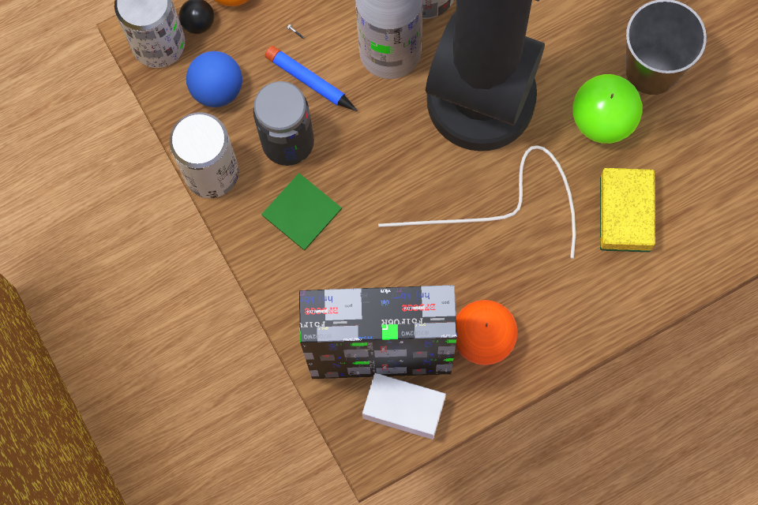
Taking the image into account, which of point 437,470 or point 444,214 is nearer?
point 444,214

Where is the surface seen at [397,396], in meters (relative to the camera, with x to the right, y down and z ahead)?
(0.021, 0.161, 1.702)

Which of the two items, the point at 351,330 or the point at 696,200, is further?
the point at 696,200

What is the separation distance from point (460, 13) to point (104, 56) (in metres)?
1.277

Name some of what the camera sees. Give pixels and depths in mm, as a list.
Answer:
- ball (214, 79): 1776 mm

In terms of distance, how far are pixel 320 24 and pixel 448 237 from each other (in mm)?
313

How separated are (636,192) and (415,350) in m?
0.350

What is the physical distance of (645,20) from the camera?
1.781 meters

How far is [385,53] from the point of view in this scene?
1.764 metres

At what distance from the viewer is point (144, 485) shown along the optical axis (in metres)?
2.482

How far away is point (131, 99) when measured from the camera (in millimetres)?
2659

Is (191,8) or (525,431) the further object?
(525,431)

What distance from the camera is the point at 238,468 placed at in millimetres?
2487

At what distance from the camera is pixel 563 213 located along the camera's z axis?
1.793 m

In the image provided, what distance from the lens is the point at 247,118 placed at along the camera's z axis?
6.007ft

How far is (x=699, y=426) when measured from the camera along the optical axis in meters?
2.493

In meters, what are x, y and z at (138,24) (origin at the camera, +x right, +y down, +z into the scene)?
(-0.274, -0.261, 1.733)

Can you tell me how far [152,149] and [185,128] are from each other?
3.123ft
